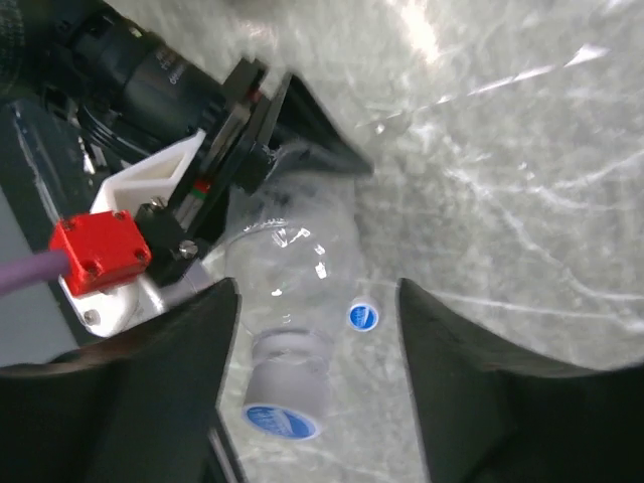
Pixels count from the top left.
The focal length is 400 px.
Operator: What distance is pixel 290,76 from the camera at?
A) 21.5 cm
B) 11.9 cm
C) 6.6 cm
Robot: A
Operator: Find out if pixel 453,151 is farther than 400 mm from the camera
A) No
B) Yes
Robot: A
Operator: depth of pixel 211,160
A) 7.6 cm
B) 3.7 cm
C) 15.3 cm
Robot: C
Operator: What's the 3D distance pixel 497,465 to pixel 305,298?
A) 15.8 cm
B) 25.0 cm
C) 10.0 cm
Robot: C
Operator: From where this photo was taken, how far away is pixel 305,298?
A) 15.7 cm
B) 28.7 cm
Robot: A
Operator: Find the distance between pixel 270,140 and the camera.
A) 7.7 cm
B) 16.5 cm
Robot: B
